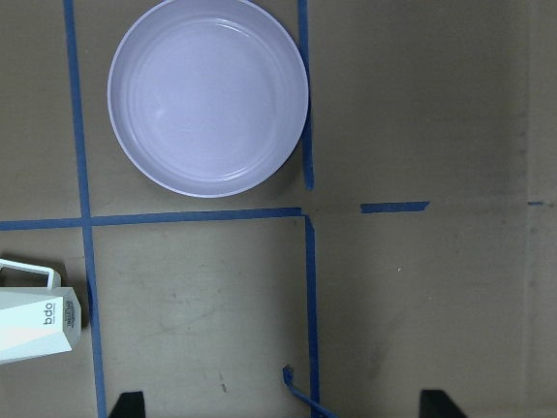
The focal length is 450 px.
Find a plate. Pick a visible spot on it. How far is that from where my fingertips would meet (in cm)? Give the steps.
Where the fingertips would meet: pixel (284, 395), depth ≈ 16.0 cm
Plate: pixel (206, 86), depth ≈ 46.4 cm
Forward = object depth - fingertip depth = 46.4 - 16.0 = 30.4 cm
Right of the fingertips ≈ -5.8 cm
Down from the fingertips ≈ -20.9 cm
Distance = √(forward² + right² + down²) = √(30.4² + (-5.8)² + (-20.9)²) = 37.3 cm
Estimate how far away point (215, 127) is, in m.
0.468
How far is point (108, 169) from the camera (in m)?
0.476
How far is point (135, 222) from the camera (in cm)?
48.3
